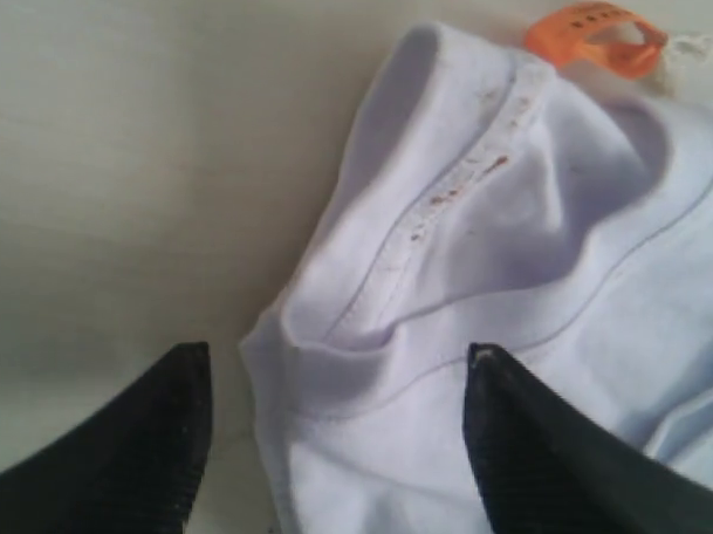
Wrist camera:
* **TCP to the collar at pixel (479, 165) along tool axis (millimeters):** 33
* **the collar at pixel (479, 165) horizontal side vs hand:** right
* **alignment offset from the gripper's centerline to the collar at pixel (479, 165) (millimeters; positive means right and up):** [32, 38]
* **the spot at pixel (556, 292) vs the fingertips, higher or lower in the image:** higher
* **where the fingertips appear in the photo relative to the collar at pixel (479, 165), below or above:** below
